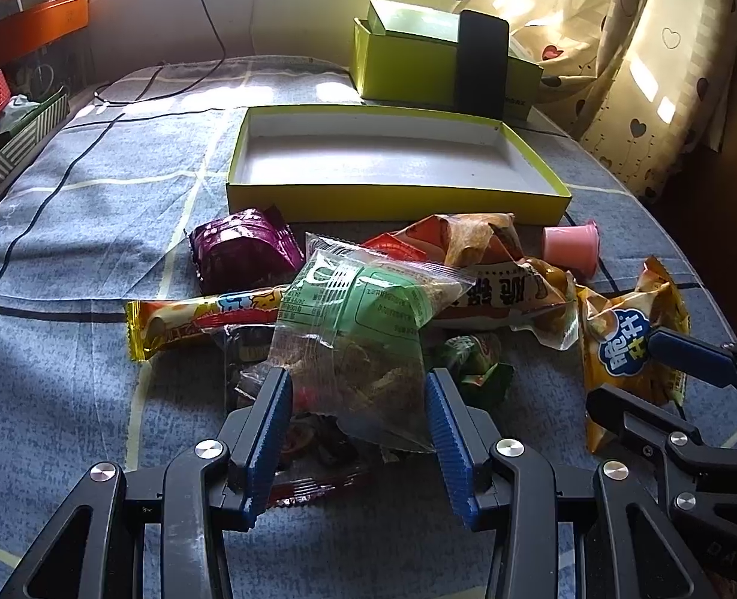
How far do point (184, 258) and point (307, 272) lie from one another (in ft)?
0.402

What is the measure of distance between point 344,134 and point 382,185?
14.9cm

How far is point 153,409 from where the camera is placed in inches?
6.03

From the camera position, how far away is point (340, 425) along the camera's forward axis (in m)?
0.135

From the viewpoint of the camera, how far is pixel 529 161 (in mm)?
331

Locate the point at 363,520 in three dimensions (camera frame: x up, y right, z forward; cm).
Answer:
(-9.4, -0.1, 13.6)

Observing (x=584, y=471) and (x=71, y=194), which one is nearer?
(x=584, y=471)

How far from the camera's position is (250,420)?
3.52 inches

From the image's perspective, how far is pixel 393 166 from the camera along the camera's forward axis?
0.320 meters

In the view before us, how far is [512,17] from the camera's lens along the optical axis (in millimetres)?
477

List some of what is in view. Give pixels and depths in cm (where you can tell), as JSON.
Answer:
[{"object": "long yellow stick pack", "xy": [190, 320], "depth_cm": 16.5}, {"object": "purple packet", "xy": [241, 248], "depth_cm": 19.0}, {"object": "black phone", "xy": [481, 62], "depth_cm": 40.3}, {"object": "green box", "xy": [406, 56], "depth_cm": 40.5}, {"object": "shallow yellow tray", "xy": [394, 194], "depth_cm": 24.6}, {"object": "cable", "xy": [147, 99]}]

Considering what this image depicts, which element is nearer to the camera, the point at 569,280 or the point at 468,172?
the point at 569,280

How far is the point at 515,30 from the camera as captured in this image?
49.1cm

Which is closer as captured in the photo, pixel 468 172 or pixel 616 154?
pixel 468 172

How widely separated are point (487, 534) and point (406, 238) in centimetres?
16.8

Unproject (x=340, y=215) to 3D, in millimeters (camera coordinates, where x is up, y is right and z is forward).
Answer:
(59, -19, 254)

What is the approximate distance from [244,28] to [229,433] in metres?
0.726

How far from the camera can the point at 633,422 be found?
108 mm
